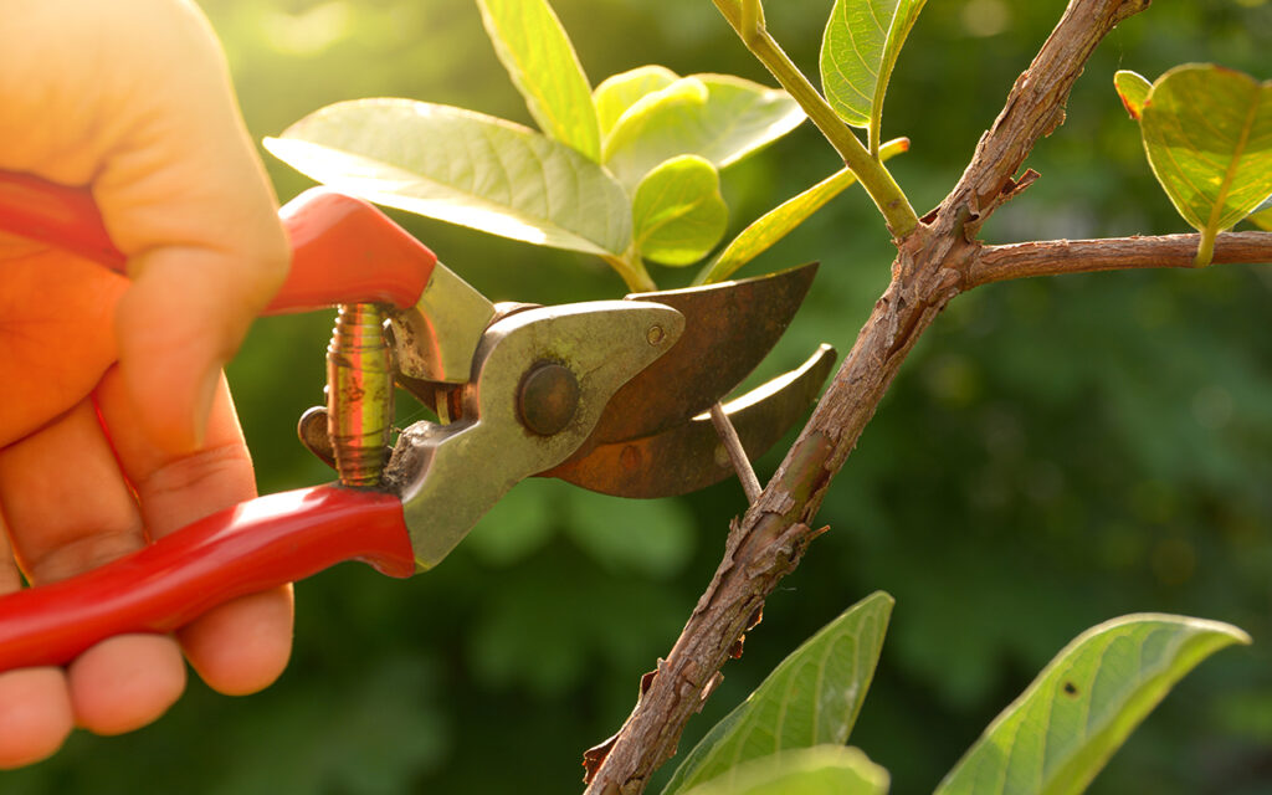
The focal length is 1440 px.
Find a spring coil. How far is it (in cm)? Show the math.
Position in the image: (359, 394)
Endpoints: (359, 304), (360, 485)
Span in the image = sqrt((360 - 359)**2 + (485 - 304)**2) = 181 px
Actual span ~ 3.2 cm
Depth = focal length * actual span / span in the image = 1440 * 3.2 / 181 = 25.5 cm
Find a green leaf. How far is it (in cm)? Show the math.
Position in the image: (461, 170)
Endpoints: (287, 127), (629, 216)
Span in the image = sqrt((629 - 287)**2 + (216 - 127)**2) = 353 px
Actual span ~ 6.5 cm
Depth = focal length * actual span / span in the image = 1440 * 6.5 / 353 = 26.5 cm
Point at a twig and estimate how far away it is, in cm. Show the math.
Position in the image: (735, 454)
Endpoints: (716, 404), (755, 498)
Span in the image = sqrt((755 - 716)**2 + (498 - 404)**2) = 102 px
Actual span ~ 2.0 cm
Depth = focal length * actual span / span in the image = 1440 * 2.0 / 102 = 28.2 cm
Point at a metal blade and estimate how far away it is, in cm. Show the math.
Position in the image: (699, 441)
Endpoints: (542, 475), (832, 365)
Span in the image = sqrt((832 - 542)**2 + (475 - 365)**2) = 310 px
Actual span ~ 6.3 cm
Depth = focal length * actual span / span in the image = 1440 * 6.3 / 310 = 29.3 cm
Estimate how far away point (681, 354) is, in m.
0.279
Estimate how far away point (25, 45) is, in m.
0.217
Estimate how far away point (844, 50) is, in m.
0.252
